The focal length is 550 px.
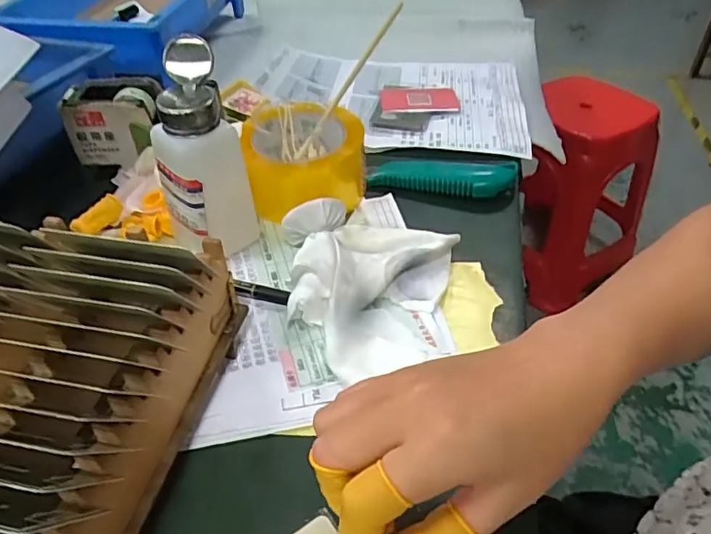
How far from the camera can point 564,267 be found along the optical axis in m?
1.258

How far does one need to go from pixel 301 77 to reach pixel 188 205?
285 mm

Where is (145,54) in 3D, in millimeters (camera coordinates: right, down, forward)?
(-224, -226, 587)

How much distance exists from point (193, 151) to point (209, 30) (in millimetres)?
456

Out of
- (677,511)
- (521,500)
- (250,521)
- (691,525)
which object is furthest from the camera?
(677,511)

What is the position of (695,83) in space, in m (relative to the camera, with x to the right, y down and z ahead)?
(1.252, -0.675, 2.028)

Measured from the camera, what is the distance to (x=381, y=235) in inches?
16.54

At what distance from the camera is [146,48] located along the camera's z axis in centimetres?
58.0

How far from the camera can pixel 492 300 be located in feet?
1.310

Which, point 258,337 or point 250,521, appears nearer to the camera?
point 250,521

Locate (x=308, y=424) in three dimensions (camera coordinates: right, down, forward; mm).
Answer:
(-28, 93, 327)

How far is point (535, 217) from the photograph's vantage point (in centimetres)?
146.3

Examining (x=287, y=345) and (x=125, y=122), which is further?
(x=125, y=122)

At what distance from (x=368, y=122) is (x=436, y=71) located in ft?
0.451

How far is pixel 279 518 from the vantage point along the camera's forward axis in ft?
0.952

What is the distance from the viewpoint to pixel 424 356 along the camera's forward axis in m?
0.343

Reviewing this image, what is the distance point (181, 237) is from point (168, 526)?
23.2 cm

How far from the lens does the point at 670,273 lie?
1.095 ft

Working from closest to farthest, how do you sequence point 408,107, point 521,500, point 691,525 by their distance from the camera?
1. point 521,500
2. point 691,525
3. point 408,107

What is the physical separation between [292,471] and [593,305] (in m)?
0.193

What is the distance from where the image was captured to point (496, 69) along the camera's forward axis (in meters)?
0.643

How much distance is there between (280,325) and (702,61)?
8.043 ft

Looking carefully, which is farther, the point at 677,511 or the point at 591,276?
the point at 591,276
